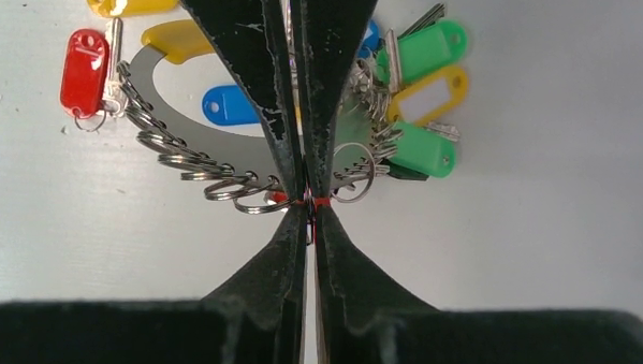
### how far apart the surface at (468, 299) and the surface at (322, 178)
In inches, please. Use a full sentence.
As the crow flies, the surface at (468, 299) to the surface at (322, 178) is 7.6 inches.

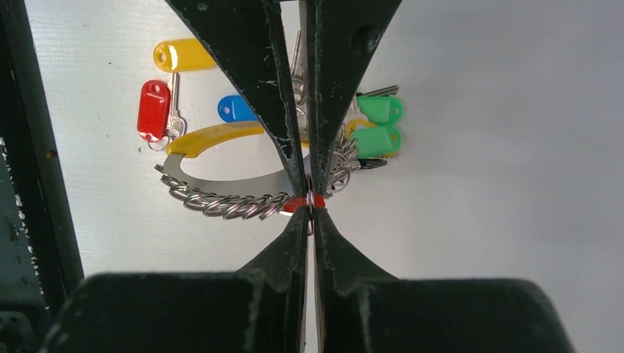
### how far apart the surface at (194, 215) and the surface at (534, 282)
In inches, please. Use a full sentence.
As the crow flies, the surface at (194, 215) to the surface at (534, 282) is 12.9 inches.

